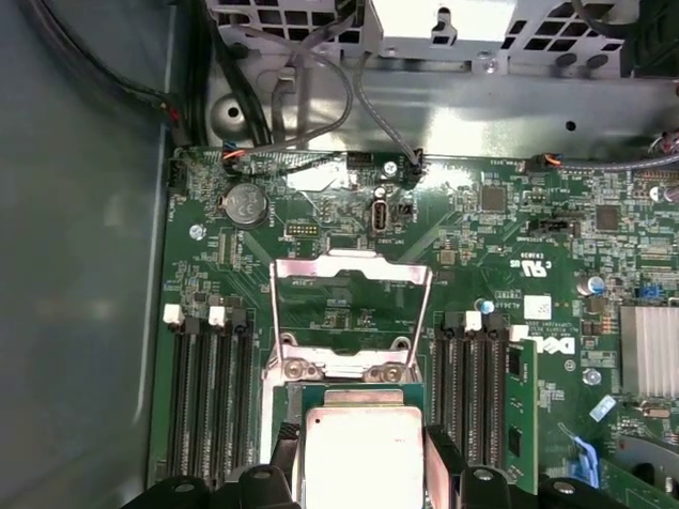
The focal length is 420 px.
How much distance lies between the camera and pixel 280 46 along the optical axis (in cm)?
23.1

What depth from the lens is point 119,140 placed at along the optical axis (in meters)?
0.170

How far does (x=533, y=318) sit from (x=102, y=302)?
0.192 metres

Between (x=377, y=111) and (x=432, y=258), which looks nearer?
(x=432, y=258)

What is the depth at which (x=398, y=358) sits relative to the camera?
0.195 m

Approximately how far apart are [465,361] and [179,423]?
139 mm

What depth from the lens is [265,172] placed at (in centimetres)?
21.4

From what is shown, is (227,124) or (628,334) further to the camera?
(227,124)

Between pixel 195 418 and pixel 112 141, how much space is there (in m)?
0.127

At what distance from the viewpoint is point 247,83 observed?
23.3 cm

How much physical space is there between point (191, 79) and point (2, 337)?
170mm

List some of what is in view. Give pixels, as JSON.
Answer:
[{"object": "cpu cover", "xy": [351, 270]}, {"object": "thin wire lever", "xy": [422, 312]}]

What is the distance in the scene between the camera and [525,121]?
23.1cm

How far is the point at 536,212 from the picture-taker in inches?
8.33

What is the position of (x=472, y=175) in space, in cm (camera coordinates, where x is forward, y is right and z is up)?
(21.4, 6.7, 4.0)

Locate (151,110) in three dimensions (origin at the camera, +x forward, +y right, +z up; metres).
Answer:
(0.172, -0.077, 0.059)

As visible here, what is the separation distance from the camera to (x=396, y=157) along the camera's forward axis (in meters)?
0.215
